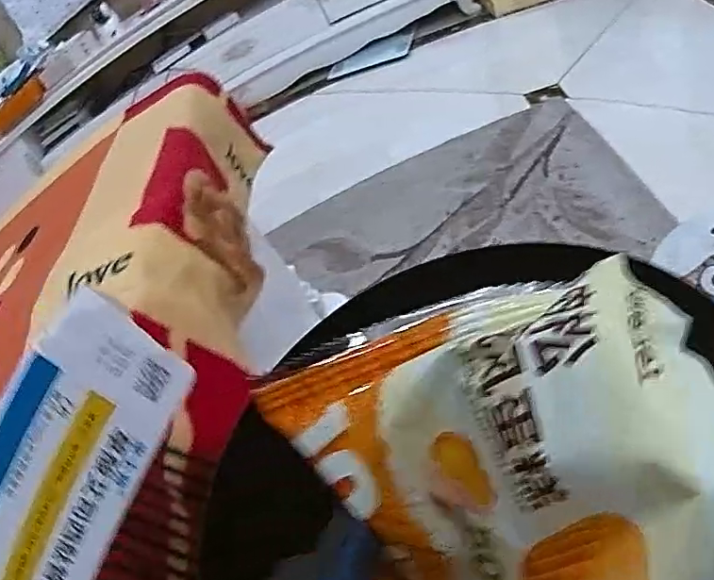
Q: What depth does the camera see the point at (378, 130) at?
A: About 53.6in.
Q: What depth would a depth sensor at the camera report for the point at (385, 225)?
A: About 42.8in.
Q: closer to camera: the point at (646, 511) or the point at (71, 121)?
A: The point at (646, 511).
